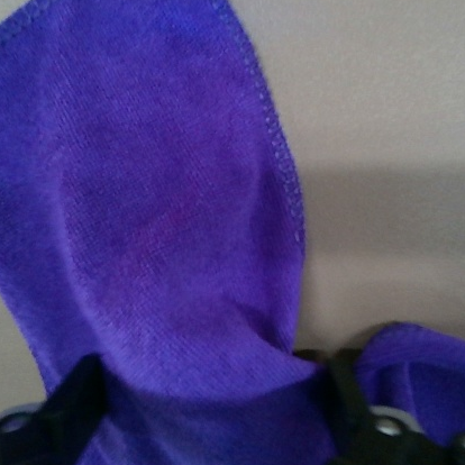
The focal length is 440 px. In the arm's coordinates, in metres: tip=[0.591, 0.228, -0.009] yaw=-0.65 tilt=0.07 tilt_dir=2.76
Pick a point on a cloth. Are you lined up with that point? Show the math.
Cloth: at (156, 201)
Where the gripper would land: (219, 372)
Error right in the picture ≈ -0.015 m
Error up in the picture ≈ 0.068 m
Picture right, in the arm's axes = (cos(yaw), sin(yaw)) = (cos(-0.65), sin(-0.65)) = (0.796, -0.605)
Picture up, in the arm's axes = (-sin(yaw), cos(yaw)) = (0.605, 0.796)
Move = error right · picture right + error up · picture up = -0.015 · (0.796, -0.605) + 0.068 · (0.605, 0.796) = (0.029, 0.063) m
Target = tip + move = (0.591, 0.228) + (0.029, 0.063) = (0.620, 0.291) m
Length of the move = √(0.029² + 0.063²) = 0.069 m
Lined up (within 0.02 m)? 0.069 ≥ 0.02, so no
